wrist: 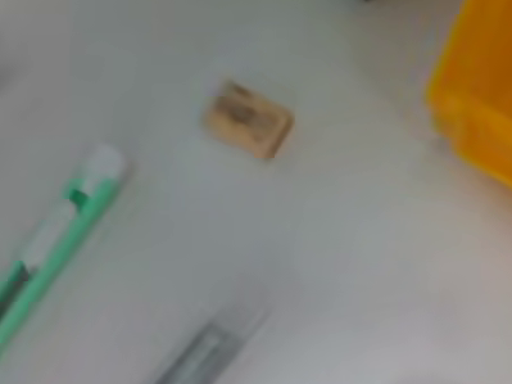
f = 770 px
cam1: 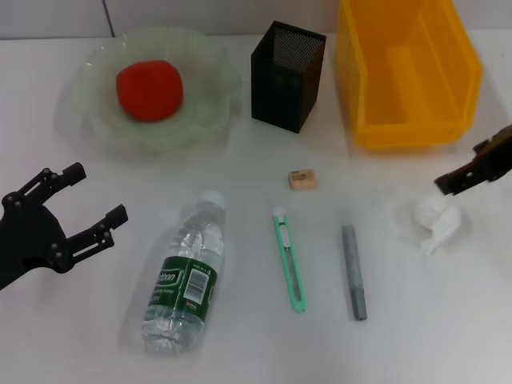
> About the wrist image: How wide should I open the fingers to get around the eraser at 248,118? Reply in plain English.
Best guess: 2.4 cm.
